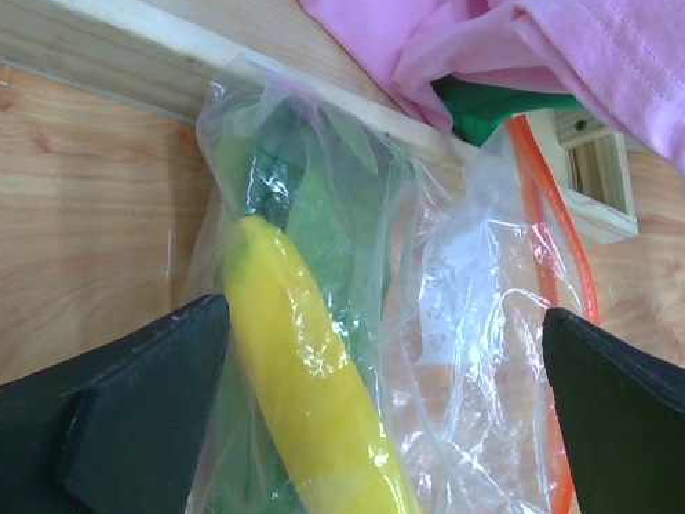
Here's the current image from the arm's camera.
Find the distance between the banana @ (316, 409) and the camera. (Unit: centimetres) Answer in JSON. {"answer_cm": 17.1}
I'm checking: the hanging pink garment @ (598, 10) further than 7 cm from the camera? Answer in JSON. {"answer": true}
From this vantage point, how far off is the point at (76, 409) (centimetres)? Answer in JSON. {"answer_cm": 8.2}
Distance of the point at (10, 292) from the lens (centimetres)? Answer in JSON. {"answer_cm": 20.7}
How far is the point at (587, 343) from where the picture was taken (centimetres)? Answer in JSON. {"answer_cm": 11.2}
